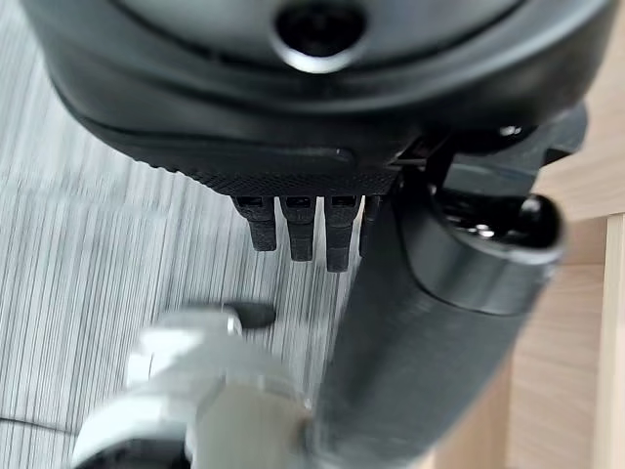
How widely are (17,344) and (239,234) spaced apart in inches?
16.52

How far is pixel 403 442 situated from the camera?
8.1cm

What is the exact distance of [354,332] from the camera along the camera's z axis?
7.3cm

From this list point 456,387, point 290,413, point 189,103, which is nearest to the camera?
point 189,103

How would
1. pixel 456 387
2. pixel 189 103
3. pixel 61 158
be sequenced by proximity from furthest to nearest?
1. pixel 61 158
2. pixel 456 387
3. pixel 189 103

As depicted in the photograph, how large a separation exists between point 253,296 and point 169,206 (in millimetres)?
237

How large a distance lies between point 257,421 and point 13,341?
0.61 meters

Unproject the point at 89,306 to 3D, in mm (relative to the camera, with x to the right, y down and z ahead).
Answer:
(-425, 109, 533)

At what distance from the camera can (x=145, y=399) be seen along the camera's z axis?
162mm

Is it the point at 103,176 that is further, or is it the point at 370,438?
the point at 103,176

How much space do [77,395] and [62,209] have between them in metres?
0.33

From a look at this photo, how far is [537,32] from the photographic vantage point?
38mm

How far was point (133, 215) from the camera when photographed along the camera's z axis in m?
0.56

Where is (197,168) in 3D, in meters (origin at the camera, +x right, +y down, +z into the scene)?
(-0.027, -0.016, 0.062)

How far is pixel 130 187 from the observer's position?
558mm

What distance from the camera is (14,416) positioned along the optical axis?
1.635ft

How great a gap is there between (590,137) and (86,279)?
0.73m

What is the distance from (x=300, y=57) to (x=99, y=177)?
66.2 cm

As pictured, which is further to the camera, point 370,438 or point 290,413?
point 290,413

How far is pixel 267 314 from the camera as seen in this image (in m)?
0.60

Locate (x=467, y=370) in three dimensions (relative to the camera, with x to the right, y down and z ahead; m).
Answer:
(0.031, 0.027, 0.065)

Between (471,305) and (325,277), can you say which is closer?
(471,305)

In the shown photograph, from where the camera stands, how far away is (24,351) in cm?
50.8
